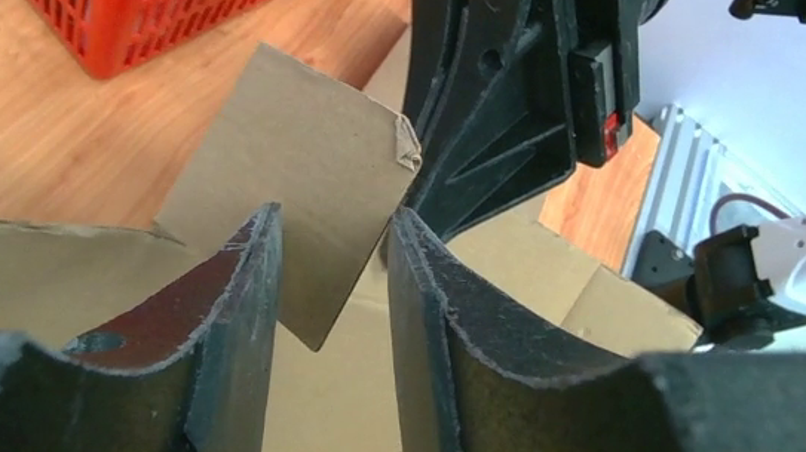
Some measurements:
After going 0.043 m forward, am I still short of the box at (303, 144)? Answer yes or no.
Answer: no
